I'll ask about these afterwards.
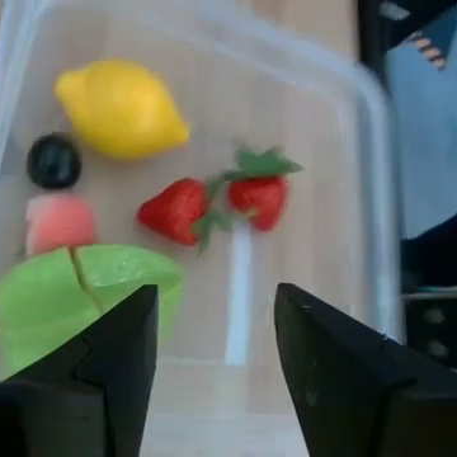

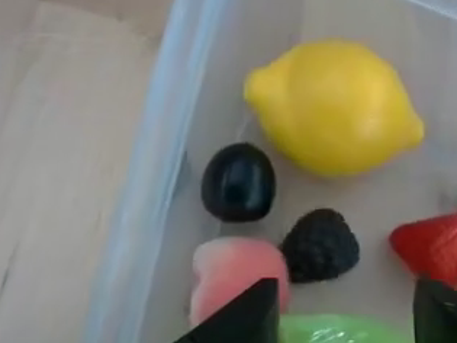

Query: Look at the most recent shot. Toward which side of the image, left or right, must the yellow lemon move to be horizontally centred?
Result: Left
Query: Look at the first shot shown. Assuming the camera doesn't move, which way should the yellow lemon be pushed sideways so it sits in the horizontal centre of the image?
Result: Right
